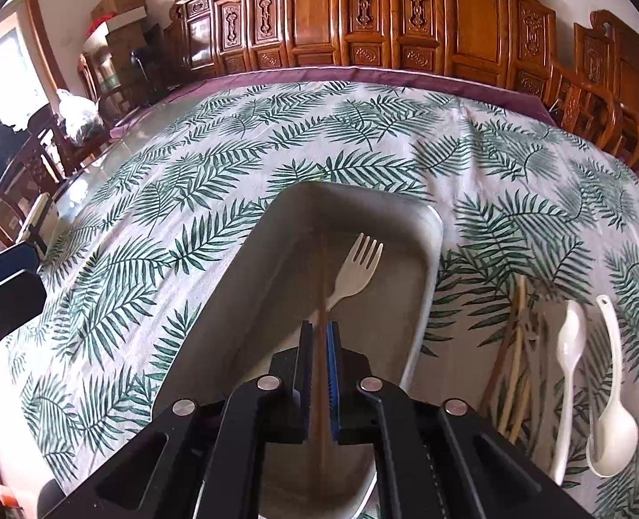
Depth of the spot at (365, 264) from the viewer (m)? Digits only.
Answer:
0.204
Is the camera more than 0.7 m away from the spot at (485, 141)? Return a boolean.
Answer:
false
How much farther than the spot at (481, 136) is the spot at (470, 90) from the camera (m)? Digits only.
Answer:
0.383
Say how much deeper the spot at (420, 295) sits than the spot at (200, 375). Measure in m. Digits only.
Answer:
0.042
